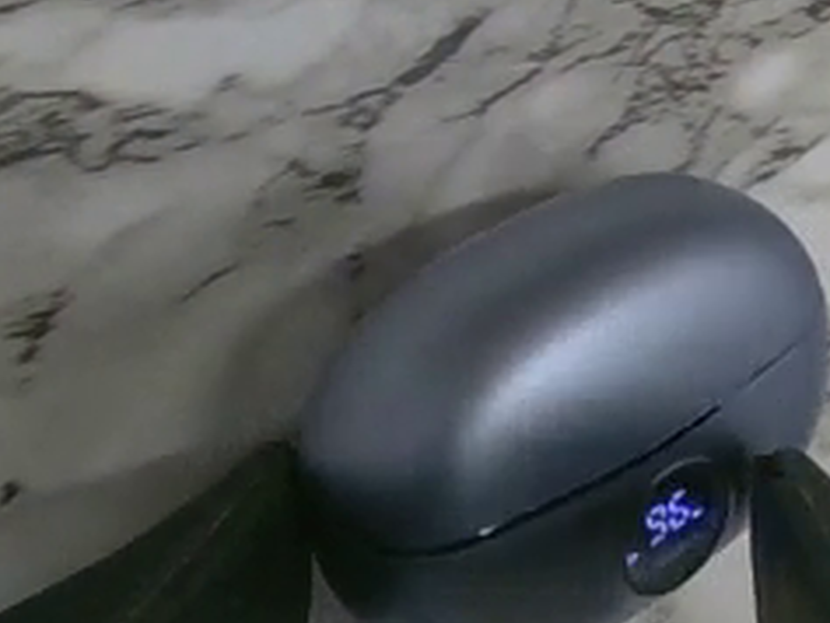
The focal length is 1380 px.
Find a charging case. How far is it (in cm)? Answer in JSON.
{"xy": [569, 390], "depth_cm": 13.0}
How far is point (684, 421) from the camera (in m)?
0.138
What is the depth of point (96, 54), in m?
0.136
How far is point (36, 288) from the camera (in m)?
0.137
